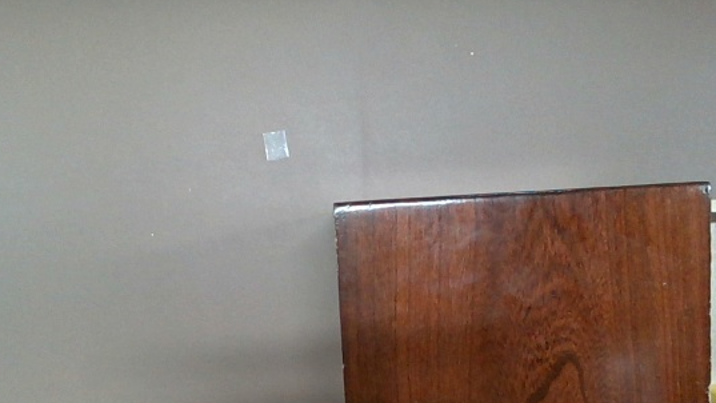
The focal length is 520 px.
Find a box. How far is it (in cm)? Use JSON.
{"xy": [522, 368], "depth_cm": 36.2}
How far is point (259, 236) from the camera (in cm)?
56.8
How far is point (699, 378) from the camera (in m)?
0.36
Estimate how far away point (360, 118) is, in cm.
55.7
